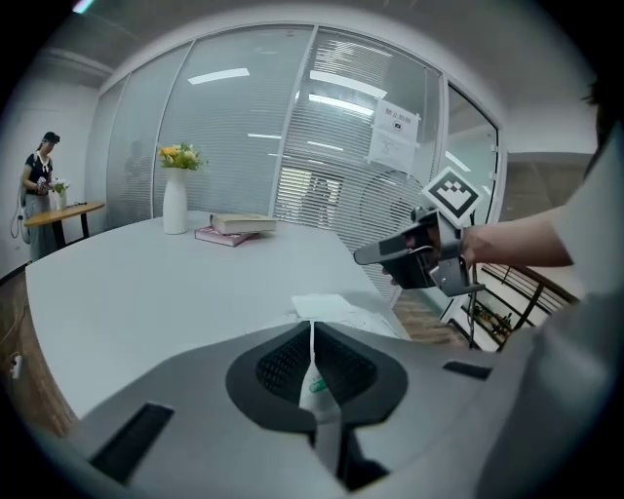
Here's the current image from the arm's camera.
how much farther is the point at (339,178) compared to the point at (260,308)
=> 63.1 cm
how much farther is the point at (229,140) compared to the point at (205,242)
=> 33.2 cm
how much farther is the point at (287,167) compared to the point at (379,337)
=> 75.9 cm
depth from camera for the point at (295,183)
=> 86.8 cm
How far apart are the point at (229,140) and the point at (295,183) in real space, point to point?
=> 54.0 cm
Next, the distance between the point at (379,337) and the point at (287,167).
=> 96.4 cm
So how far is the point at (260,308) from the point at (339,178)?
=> 87.3 cm
